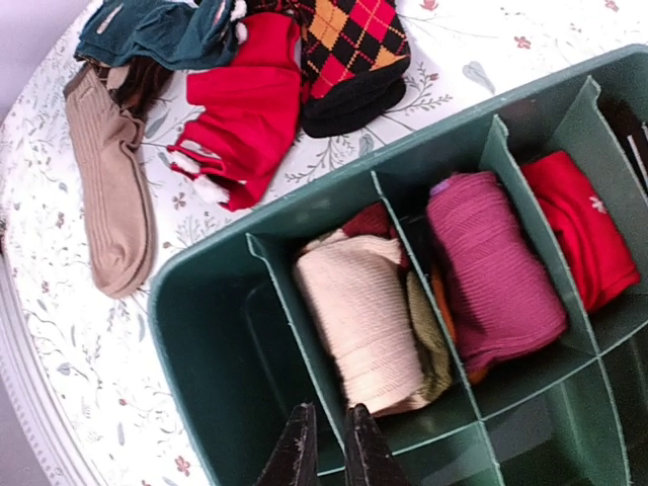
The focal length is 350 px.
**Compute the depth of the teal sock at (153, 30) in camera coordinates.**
about 25.3 cm

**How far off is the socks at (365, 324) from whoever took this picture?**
about 14.8 cm

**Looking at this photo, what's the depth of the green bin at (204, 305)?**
about 18.1 cm

